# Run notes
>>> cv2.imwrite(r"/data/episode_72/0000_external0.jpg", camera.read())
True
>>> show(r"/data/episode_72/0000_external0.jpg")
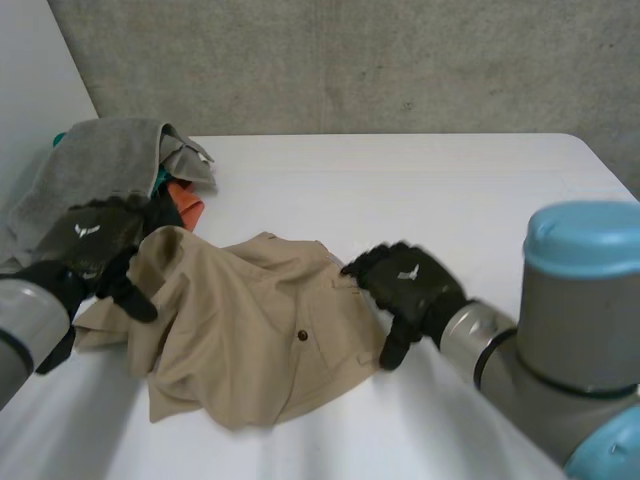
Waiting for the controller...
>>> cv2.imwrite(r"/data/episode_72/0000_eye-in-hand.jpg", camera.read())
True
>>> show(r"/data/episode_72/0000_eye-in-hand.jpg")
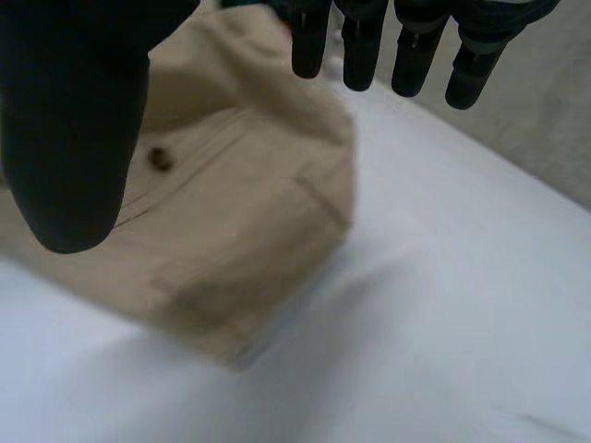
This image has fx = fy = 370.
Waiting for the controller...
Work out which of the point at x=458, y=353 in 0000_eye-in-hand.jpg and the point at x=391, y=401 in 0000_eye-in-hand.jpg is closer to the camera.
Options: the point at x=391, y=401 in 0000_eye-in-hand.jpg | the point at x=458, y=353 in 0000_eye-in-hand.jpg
the point at x=391, y=401 in 0000_eye-in-hand.jpg
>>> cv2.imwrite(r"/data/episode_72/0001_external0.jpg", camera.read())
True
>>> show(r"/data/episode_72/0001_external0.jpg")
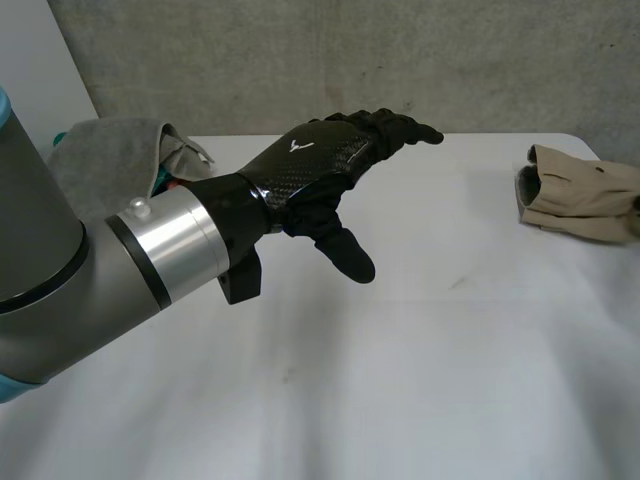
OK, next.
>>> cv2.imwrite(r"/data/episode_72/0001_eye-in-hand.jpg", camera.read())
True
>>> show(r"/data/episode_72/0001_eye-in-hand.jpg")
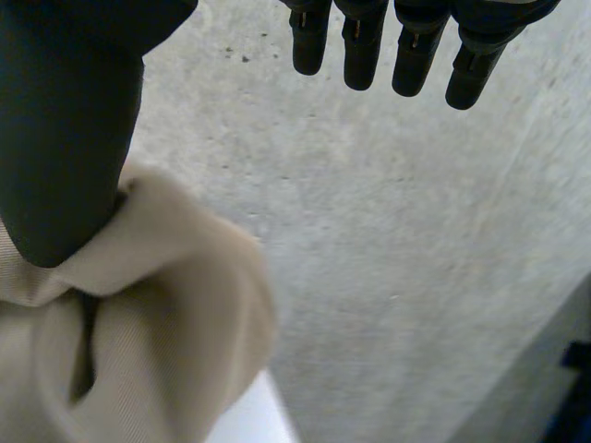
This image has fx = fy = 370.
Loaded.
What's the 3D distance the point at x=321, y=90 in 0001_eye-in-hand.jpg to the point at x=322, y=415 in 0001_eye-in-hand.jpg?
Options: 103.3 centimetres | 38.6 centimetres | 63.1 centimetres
63.1 centimetres
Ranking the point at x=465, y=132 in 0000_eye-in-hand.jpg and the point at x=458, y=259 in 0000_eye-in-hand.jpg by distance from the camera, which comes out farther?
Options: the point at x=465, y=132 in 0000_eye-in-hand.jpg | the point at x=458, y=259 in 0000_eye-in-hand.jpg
the point at x=465, y=132 in 0000_eye-in-hand.jpg
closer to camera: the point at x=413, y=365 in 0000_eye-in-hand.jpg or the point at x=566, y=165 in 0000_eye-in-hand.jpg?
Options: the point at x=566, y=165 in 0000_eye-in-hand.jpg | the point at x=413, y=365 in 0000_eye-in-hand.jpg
the point at x=413, y=365 in 0000_eye-in-hand.jpg
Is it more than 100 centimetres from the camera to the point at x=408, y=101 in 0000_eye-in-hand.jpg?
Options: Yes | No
No
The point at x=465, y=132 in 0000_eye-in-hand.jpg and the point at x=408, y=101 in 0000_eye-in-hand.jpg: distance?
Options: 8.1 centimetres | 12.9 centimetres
12.9 centimetres
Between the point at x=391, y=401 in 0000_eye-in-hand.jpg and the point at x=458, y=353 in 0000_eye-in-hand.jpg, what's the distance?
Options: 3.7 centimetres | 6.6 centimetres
6.6 centimetres
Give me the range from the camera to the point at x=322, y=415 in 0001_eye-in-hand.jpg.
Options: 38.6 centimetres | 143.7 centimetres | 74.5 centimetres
74.5 centimetres
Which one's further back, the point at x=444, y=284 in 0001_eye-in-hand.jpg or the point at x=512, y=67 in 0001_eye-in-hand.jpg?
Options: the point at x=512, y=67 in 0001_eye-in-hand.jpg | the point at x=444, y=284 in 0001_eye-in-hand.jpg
the point at x=444, y=284 in 0001_eye-in-hand.jpg
